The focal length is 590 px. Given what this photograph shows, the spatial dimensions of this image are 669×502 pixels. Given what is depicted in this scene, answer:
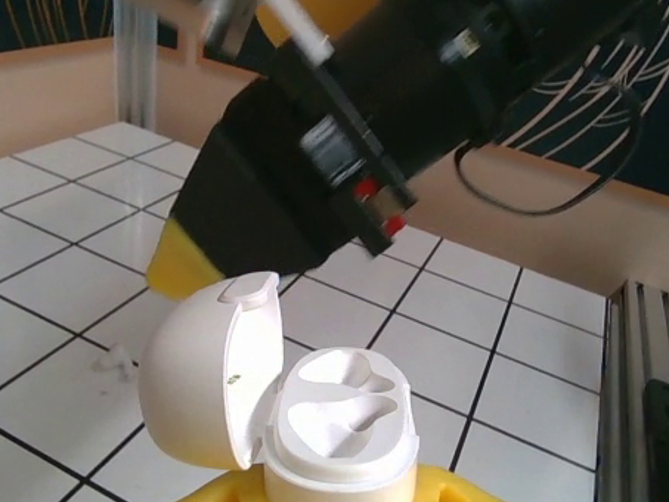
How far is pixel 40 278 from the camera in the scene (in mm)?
506

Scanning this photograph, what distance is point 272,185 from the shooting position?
7.89 inches

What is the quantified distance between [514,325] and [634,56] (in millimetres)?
314

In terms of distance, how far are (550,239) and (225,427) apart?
733 millimetres

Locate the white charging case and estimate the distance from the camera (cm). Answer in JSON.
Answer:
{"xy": [337, 437], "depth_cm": 8.0}

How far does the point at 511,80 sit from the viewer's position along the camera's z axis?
196mm

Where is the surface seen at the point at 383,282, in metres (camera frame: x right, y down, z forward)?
(0.050, 0.033, 0.606)

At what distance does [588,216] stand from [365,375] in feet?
2.26

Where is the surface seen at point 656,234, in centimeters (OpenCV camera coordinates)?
(37.8, -1.9, 69.2)

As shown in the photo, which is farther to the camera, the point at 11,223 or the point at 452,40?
the point at 11,223

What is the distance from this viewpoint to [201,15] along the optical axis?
0.637 feet

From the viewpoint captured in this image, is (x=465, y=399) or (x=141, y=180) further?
(x=141, y=180)

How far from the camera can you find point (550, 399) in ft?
1.62

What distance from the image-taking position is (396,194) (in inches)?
7.07

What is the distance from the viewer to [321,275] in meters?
0.60

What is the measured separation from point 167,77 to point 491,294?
56.3 centimetres

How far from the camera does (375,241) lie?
0.18 m
